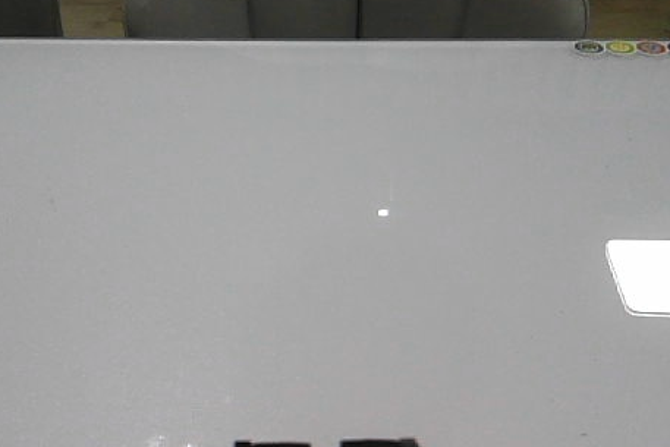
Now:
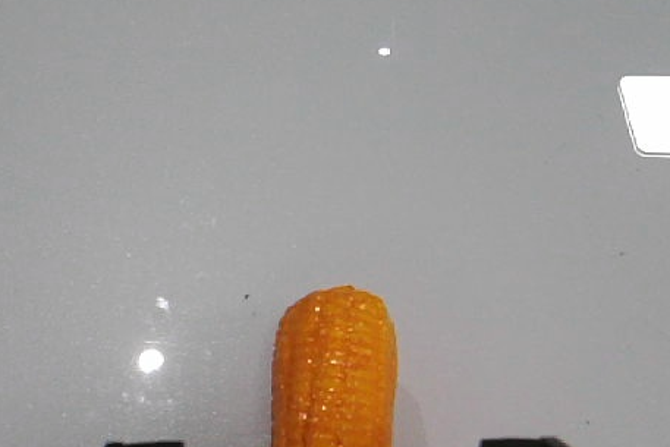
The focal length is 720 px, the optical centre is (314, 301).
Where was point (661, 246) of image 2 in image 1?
[656, 399]
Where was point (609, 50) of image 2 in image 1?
[600, 220]
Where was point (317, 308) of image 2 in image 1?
out of view
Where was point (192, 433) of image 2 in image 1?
out of view
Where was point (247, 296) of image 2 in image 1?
out of view
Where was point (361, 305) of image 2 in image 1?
out of view
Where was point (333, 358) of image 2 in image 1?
out of view
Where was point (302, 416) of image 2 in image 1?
out of view
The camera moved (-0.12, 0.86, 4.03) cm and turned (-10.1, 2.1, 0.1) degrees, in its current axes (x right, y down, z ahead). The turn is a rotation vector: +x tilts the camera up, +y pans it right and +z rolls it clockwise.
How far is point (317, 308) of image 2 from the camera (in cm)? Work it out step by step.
Same point in image 1: out of view, so can't triangulate
Depth by eye ≈ 25.2 cm
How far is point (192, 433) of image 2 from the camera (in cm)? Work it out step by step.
Same point in image 1: out of view, so can't triangulate
Depth by eye ≈ 27.4 cm
